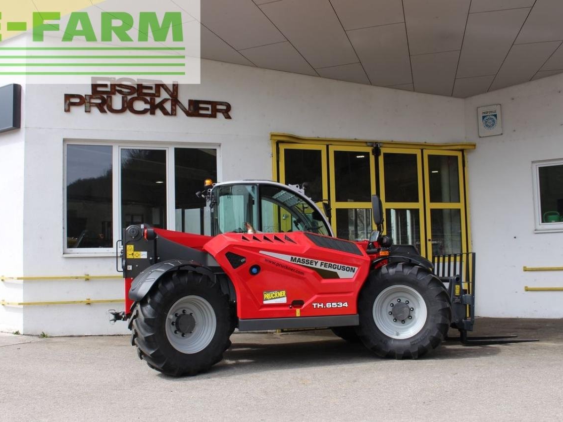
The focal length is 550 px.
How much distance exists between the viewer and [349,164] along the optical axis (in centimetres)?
990

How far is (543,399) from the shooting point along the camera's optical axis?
14.7 feet

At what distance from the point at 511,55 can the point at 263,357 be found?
248 inches

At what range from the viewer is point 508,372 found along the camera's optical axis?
5.40 m

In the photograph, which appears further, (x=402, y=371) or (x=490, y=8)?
(x=490, y=8)

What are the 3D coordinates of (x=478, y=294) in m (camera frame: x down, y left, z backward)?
(1.56, -3.69, -10.31)

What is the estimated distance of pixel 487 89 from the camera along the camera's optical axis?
10.4m

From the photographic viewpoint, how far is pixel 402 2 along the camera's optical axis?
23.7 feet

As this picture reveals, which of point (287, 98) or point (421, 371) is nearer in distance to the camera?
point (421, 371)

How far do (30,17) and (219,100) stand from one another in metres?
3.01

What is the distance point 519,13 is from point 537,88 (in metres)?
2.95

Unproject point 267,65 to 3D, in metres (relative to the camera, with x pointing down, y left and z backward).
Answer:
(-2.49, 0.24, -9.34)

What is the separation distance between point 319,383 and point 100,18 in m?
5.86

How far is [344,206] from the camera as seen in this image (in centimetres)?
983

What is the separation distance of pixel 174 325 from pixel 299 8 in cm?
450

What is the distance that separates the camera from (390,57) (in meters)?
8.99

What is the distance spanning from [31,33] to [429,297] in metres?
6.88

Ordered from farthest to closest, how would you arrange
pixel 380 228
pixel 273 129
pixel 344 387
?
pixel 273 129, pixel 380 228, pixel 344 387

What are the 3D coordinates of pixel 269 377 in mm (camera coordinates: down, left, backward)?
(1662, 119, -5464)

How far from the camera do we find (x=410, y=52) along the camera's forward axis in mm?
8807

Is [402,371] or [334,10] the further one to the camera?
[334,10]

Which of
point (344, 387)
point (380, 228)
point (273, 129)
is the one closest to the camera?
point (344, 387)

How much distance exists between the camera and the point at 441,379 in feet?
17.0
